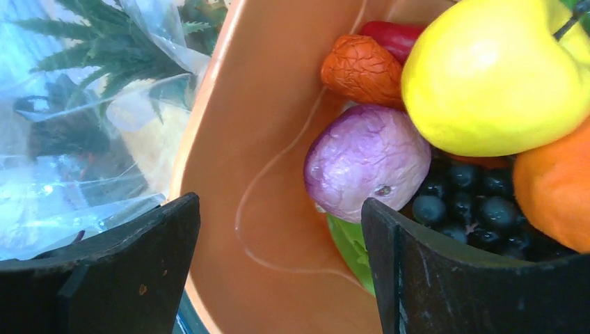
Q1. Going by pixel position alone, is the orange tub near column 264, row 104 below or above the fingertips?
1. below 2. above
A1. 2

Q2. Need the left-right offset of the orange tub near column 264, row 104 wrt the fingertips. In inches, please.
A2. left 0.4 inches

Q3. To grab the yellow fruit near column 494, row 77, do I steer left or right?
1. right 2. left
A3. 1

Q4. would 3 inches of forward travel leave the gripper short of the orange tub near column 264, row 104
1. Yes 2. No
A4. 2

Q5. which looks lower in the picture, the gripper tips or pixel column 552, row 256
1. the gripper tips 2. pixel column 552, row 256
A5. 2

